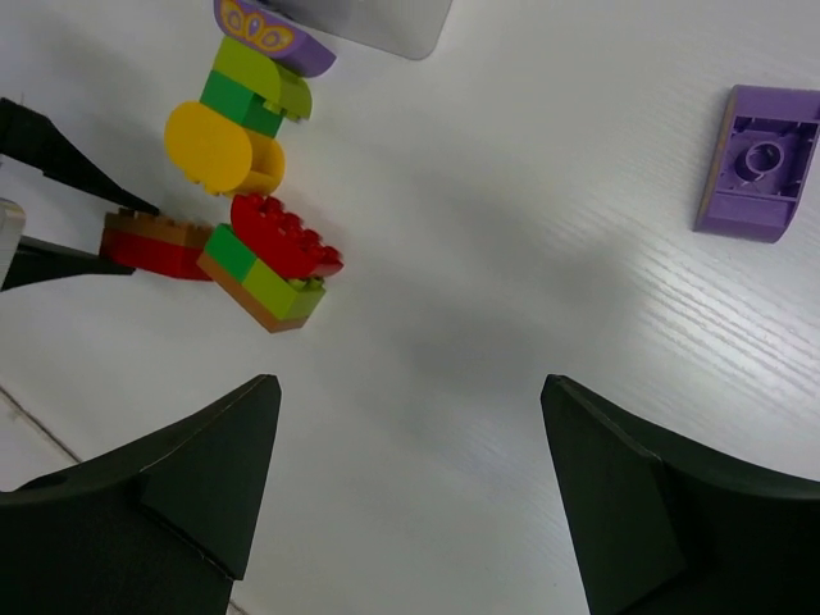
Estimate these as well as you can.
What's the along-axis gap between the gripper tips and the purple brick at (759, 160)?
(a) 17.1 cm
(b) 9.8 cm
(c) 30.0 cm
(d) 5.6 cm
(b) 9.8 cm
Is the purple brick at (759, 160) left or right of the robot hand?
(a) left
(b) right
(b) right
